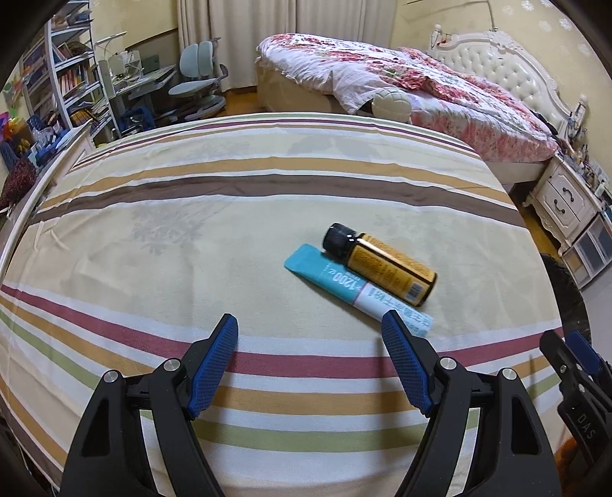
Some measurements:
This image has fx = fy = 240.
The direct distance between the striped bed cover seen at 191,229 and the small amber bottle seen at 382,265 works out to 0.14 metres.
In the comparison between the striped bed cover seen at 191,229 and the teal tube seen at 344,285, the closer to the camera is the teal tube.
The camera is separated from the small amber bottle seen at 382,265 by 0.13 metres.
